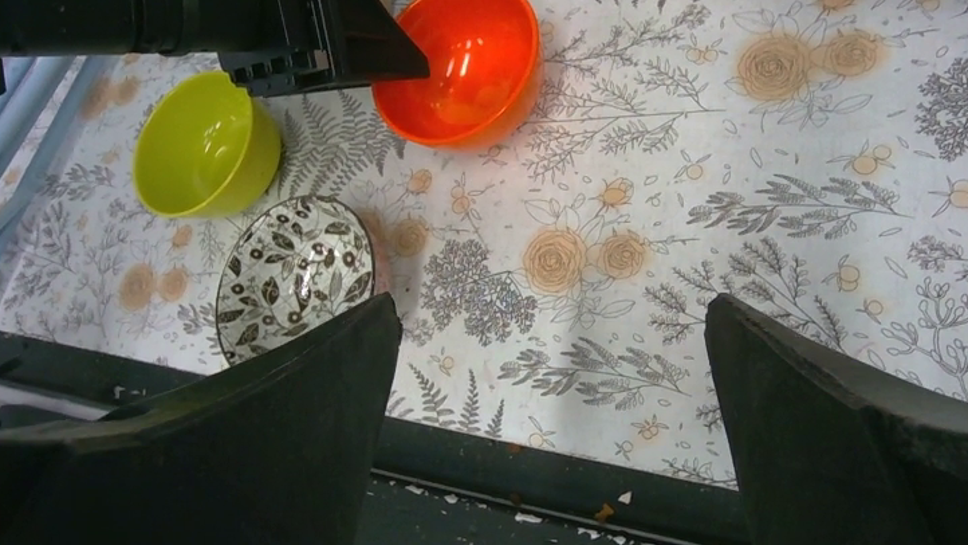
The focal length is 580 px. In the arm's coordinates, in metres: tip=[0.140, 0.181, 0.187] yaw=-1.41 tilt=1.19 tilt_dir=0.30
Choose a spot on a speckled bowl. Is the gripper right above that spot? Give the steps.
Speckled bowl: at (300, 270)
Going straight down, the gripper lands at: (668, 363)
Error right in the image ~ -0.239 m
Error up in the image ~ 0.068 m
Image right, in the arm's axes = (cos(yaw), sin(yaw)) = (cos(-1.41), sin(-1.41)) = (0.160, -0.987)
Image up, in the arm's axes = (-sin(yaw), cos(yaw)) = (0.987, 0.160)
Move = error right * image right + error up * image up = -0.239 * (0.160, -0.987) + 0.068 * (0.987, 0.160) = (0.029, 0.247) m
Goal = tip + move = (0.140, 0.181) + (0.029, 0.247) = (0.169, 0.428) m
Distance to move = sqrt(0.029**2 + 0.247**2) = 0.249 m
Lined up (within 0.02 m)? 0.249 >= 0.02, so no
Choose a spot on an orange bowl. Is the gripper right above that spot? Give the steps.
Orange bowl: at (459, 109)
Going straight down, the gripper lands at: (668, 363)
Error right in the image ~ -0.121 m
Error up in the image ~ 0.166 m
Image right, in the arm's axes = (cos(yaw), sin(yaw)) = (cos(-1.41), sin(-1.41)) = (0.160, -0.987)
Image up, in the arm's axes = (-sin(yaw), cos(yaw)) = (0.987, 0.160)
Move = error right * image right + error up * image up = -0.121 * (0.160, -0.987) + 0.166 * (0.987, 0.160) = (0.144, 0.146) m
Goal = tip + move = (0.140, 0.181) + (0.144, 0.146) = (0.284, 0.327) m
Distance to move = sqrt(0.144**2 + 0.146**2) = 0.205 m
Lined up (within 0.02 m)? 0.205 >= 0.02, so no
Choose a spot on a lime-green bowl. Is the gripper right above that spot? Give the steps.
Lime-green bowl: at (207, 153)
Going straight down, the gripper lands at: (668, 363)
Error right in the image ~ -0.349 m
Error up in the image ~ 0.173 m
Image right, in the arm's axes = (cos(yaw), sin(yaw)) = (cos(-1.41), sin(-1.41)) = (0.160, -0.987)
Image up, in the arm's axes = (-sin(yaw), cos(yaw)) = (0.987, 0.160)
Move = error right * image right + error up * image up = -0.349 * (0.160, -0.987) + 0.173 * (0.987, 0.160) = (0.115, 0.372) m
Goal = tip + move = (0.140, 0.181) + (0.115, 0.372) = (0.255, 0.553) m
Distance to move = sqrt(0.115**2 + 0.372**2) = 0.389 m
Lined up (within 0.02 m)? 0.389 >= 0.02, so no
